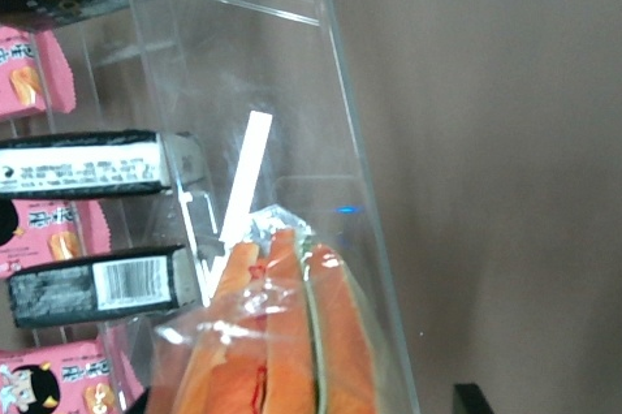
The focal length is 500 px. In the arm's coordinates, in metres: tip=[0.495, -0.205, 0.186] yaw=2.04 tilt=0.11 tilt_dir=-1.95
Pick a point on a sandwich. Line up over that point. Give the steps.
Sandwich: pixel (272, 406)
Spot straight below the gripper: (317, 391)
Error right in the picture ~ -0.004 m
Error up in the picture ~ 0.011 m, ignoring height (the point only appears below the landing spot because of the viewpoint)
Picture right, in the arm's axes = (cos(yaw), sin(yaw)) = (cos(2.04), sin(2.04)) = (-0.452, 0.892)
Picture up, in the arm's axes = (-sin(yaw), cos(yaw)) = (-0.892, -0.452)
Move = error right * picture right + error up * picture up = -0.004 * (-0.452, 0.892) + 0.011 * (-0.892, -0.452) = (-0.008, -0.009) m
Goal = tip + move = (0.495, -0.205) + (-0.008, -0.009) = (0.487, -0.214) m
Length of the move = sqrt((-0.008)**2 + (-0.009)**2) = 0.012 m
Lined up before the move (within 0.02 m)? 0.012 < 0.02, so yes
